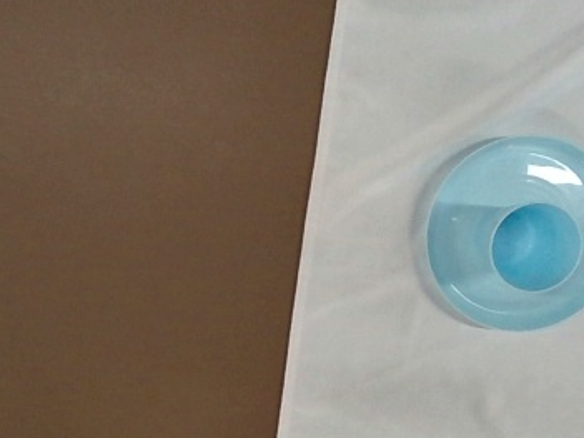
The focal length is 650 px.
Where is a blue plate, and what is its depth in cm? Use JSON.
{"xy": [524, 223], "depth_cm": 58.9}
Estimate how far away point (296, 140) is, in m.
0.609
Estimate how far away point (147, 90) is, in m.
0.605
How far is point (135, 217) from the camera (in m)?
0.628
